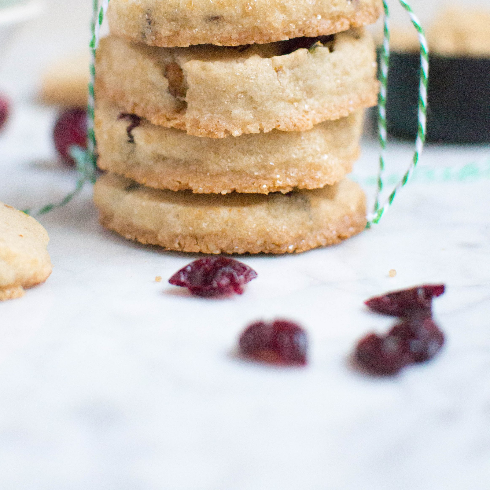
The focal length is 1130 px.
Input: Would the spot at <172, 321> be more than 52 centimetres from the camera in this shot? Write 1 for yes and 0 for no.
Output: 0
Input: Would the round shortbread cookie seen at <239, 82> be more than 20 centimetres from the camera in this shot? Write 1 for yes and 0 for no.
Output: 1
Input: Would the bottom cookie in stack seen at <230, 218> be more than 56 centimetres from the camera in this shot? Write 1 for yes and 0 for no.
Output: 0
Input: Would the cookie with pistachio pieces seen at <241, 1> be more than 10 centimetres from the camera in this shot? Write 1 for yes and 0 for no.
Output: 1
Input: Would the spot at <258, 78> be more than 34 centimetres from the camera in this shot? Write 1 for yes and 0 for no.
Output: 0
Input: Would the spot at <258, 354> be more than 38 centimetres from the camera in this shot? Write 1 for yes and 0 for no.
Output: 0
